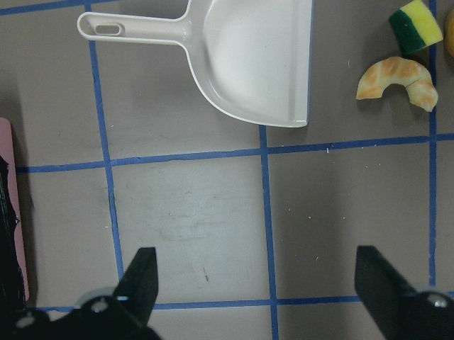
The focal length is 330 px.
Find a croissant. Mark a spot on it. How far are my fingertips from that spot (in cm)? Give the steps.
Where the fingertips would meet: at (256, 249), depth ≈ 15.9 cm
Croissant: at (394, 70), depth ≈ 43.4 cm
Ahead = object depth − fingertip depth = 43.4 − 15.9 = 27.5 cm
Right of the fingertips ≈ 20.1 cm
Down from the fingertips ≈ -16.8 cm
Total distance = √(ahead² + right² + down²) = √(27.5² + 20.1² + (-16.8)²) = 38.0 cm
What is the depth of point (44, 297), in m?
0.545
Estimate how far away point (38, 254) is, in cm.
53.4
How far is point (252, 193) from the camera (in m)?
0.496
